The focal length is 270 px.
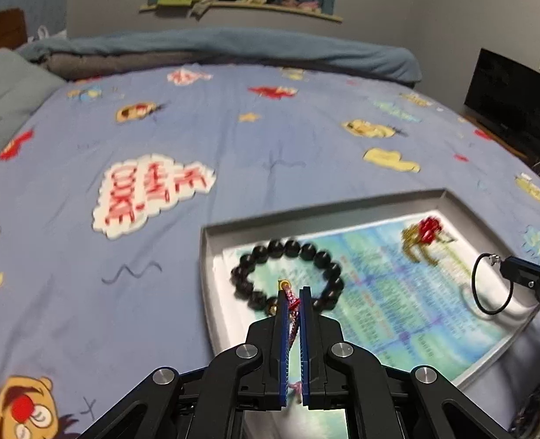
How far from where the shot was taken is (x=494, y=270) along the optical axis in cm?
22.3

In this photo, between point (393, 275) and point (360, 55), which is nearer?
point (393, 275)

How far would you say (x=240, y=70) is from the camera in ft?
2.77

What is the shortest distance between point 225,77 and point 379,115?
475 millimetres

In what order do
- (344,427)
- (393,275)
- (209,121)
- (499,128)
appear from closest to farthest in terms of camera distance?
(344,427)
(393,275)
(209,121)
(499,128)

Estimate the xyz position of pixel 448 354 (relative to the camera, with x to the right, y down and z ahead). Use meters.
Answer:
(0.142, 0.108, 0.161)

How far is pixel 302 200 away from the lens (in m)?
0.30

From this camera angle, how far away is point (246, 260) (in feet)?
0.73

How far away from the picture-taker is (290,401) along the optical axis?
0.466 ft

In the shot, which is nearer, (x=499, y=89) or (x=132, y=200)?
(x=132, y=200)

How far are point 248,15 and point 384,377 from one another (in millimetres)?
2308

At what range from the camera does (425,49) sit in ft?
5.51

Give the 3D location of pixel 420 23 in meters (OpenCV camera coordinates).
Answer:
(1.276, -1.778, 1.642)

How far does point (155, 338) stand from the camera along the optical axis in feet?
0.56

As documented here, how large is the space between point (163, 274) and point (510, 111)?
1764 mm

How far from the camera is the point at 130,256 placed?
22.3 cm

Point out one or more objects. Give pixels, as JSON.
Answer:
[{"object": "bed-edge jewelry", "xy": [530, 413]}]

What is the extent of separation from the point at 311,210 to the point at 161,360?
0.18 m
